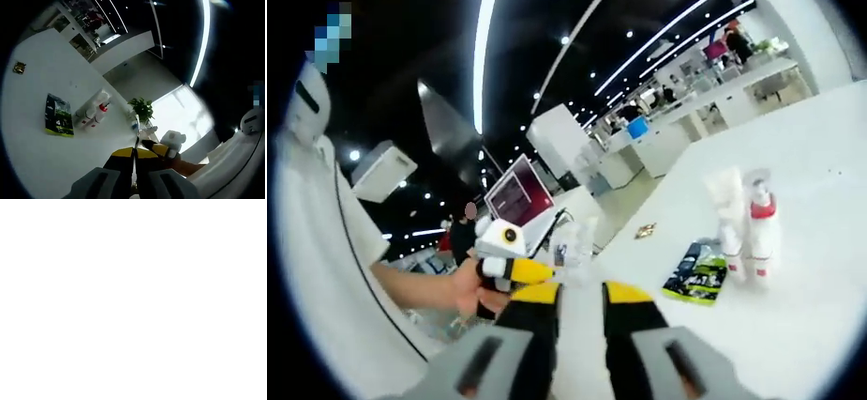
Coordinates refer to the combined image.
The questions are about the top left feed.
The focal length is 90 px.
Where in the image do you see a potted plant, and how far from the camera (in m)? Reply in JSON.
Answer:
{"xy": [142, 110], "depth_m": 1.118}

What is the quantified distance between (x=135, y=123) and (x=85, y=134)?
35.53 inches

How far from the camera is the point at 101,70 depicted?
2.48 metres

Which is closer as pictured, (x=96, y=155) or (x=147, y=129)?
(x=96, y=155)

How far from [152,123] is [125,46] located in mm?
2440

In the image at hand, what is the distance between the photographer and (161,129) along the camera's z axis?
234.9 cm

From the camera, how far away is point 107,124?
53.3cm

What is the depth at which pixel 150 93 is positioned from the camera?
8.871ft

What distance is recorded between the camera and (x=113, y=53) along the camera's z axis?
7.212 ft

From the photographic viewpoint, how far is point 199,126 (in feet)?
6.89

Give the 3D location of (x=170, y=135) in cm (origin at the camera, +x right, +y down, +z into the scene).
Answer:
(12.1, 9.2, 27.7)

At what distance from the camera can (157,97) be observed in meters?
2.62

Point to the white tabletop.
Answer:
[37,153]

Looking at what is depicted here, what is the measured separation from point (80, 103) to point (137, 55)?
3669 millimetres

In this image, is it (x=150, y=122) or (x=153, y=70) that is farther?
(x=153, y=70)

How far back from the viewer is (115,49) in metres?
2.11

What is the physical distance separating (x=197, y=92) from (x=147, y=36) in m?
2.44

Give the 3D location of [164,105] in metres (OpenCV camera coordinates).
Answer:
(0.860, -0.106, 2.527)

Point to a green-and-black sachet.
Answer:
[58,120]

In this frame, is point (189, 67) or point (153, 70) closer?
point (189, 67)

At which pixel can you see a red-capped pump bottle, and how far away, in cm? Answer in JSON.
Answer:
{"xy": [100, 113], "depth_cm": 30.9}
